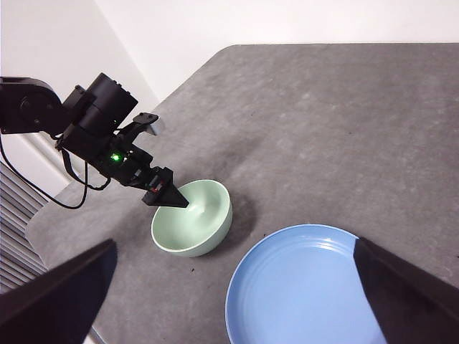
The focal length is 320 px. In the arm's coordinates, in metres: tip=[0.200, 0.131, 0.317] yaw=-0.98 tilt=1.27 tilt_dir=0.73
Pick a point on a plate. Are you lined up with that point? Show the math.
Plate: pixel (308, 287)
Where the gripper would land if lowered vertically: below the image
Gap right in the image ≈ -0.019 m
Gap up in the image ≈ 0.142 m
Image right, in the arm's axes = (cos(yaw), sin(yaw)) = (cos(-0.98), sin(-0.98)) = (0.557, -0.830)
Image up, in the arm's axes = (-sin(yaw), cos(yaw)) = (0.830, 0.557)
Move = gap right · image right + gap up · image up = -0.019 · (0.557, -0.830) + 0.142 · (0.830, 0.557) = (0.107, 0.095) m
New position = tip + move = (0.200, 0.131) + (0.107, 0.095) = (0.307, 0.226) m
Distance to move = √(0.107² + 0.095²) = 0.143 m
Lined up (within 0.02 m)? 0.143 ≥ 0.02, so no
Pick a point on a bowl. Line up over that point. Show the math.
Bowl: pixel (193, 219)
Where the gripper would land if lowered vertically: below the image
Gap right in the image ≈ -0.192 m
Gap up in the image ≈ 0.296 m
Image right, in the arm's axes = (cos(yaw), sin(yaw)) = (cos(-0.98), sin(-0.98)) = (0.557, -0.830)
Image up, in the arm's axes = (-sin(yaw), cos(yaw)) = (0.830, 0.557)
Move = gap right · image right + gap up · image up = -0.192 · (0.557, -0.830) + 0.296 · (0.830, 0.557) = (0.139, 0.324) m
New position = tip + move = (0.200, 0.131) + (0.139, 0.324) = (0.339, 0.455) m
Distance to move = √(0.139² + 0.324²) = 0.353 m
Lined up already (within 0.02 m)? 0.353 ≥ 0.02, so no
